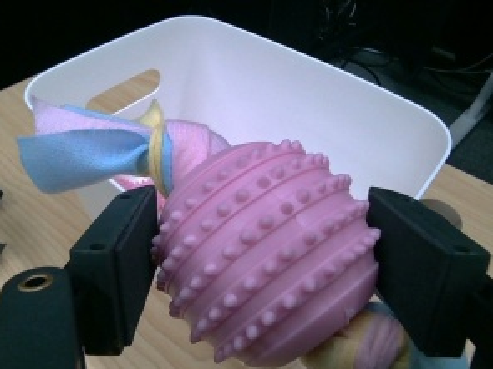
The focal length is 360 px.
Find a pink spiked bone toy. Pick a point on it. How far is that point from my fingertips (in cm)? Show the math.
Where the fingertips would meet: pixel (260, 221), depth ≈ 11.2 cm
Pink spiked bone toy: pixel (264, 241), depth ≈ 7.3 cm
Ahead = object depth − fingertip depth = 7.3 − 11.2 = -3.9 cm
Right of the fingertips ≈ -0.2 cm
Down from the fingertips ≈ 0.2 cm
Distance = √(ahead² + right² + down²) = √((-3.9)² + (-0.2)² + 0.2²) = 3.9 cm
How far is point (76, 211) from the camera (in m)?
0.372
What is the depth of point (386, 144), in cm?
27.5
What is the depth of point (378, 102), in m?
0.264
